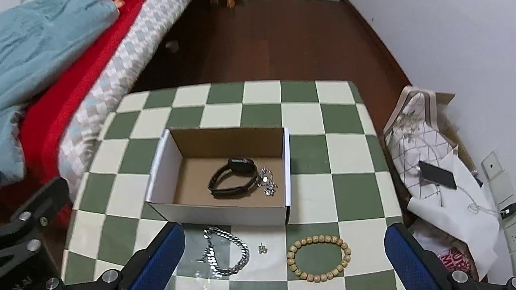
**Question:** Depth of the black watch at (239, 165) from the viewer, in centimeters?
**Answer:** Roughly 35 cm.

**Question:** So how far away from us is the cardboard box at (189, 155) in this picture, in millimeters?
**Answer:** Maybe 376 mm.

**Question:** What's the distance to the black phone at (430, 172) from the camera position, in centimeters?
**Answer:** It's about 65 cm away.

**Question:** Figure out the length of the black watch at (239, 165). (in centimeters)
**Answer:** It comes to about 8 cm.

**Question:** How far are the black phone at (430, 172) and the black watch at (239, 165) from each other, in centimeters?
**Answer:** It's about 60 cm.

